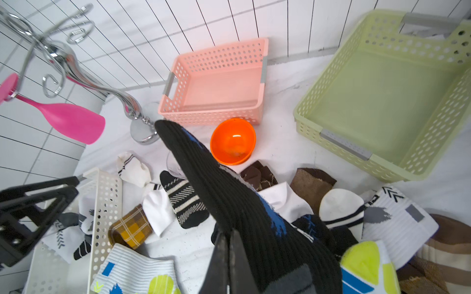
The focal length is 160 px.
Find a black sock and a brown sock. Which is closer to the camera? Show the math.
Black sock: at (192, 213), depth ≈ 38.1 cm
Brown sock: at (311, 184), depth ≈ 33.1 cm
Compare the depths: 33.1 < 38.1
Closer: brown sock
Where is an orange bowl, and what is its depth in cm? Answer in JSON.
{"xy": [234, 137], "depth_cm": 42.4}
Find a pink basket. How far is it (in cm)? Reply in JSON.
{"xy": [221, 74], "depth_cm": 55.5}
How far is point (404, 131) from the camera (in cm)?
32.2
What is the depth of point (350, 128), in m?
0.358
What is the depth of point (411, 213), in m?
0.249
